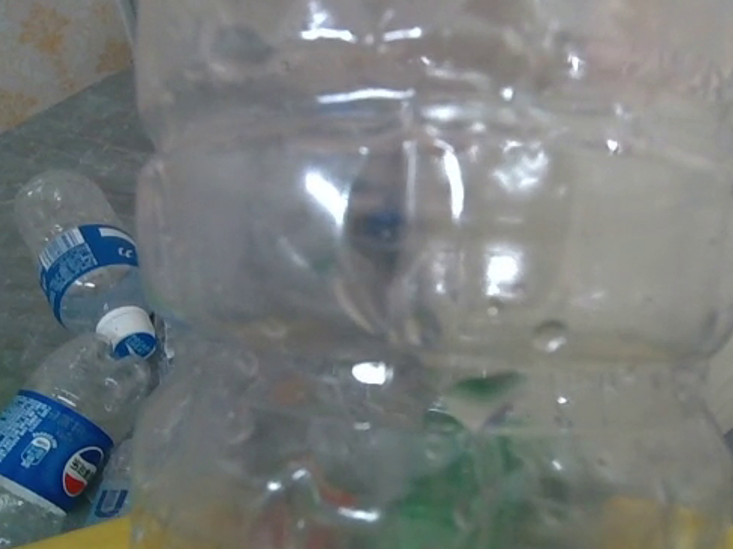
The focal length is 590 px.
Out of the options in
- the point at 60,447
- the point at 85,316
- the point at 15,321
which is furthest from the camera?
the point at 15,321

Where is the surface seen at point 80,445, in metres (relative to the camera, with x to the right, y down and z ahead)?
(-0.147, 0.089, 0.309)

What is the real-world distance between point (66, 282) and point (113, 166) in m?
0.21

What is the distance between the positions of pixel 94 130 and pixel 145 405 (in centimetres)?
34.5

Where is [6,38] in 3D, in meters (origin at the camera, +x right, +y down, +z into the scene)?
(-0.362, -0.238, 0.631)

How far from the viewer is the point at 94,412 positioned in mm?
319

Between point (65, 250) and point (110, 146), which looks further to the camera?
point (110, 146)

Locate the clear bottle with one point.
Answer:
(434, 325)

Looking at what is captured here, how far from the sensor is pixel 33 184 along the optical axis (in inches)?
17.08

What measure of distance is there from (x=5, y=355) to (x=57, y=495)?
0.14 meters

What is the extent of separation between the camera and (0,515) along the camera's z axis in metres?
0.28

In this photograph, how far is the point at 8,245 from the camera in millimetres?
476

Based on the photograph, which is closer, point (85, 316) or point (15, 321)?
point (85, 316)

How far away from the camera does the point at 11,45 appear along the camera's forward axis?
63.7 centimetres

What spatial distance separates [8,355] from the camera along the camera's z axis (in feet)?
1.32

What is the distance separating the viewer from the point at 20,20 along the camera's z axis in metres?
0.64

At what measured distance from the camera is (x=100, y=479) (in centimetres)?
32.8

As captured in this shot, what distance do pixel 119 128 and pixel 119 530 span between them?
574 mm
